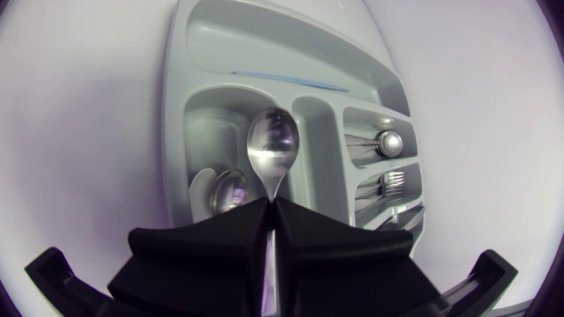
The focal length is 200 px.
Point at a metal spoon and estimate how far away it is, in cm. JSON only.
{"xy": [227, 196], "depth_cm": 11.4}
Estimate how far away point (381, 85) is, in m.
0.309
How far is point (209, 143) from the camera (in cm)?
12.8
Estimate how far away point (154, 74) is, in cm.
11.4
